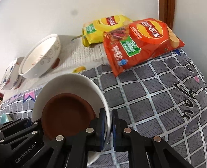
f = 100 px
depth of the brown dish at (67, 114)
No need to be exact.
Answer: In camera coordinates, the brown dish at (67, 114) has a depth of 5 inches.
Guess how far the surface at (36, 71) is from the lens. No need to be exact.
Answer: The scene depth at the surface at (36, 71) is 9 inches.
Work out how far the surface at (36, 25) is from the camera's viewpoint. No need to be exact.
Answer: The range from the camera to the surface at (36, 25) is 11 inches.
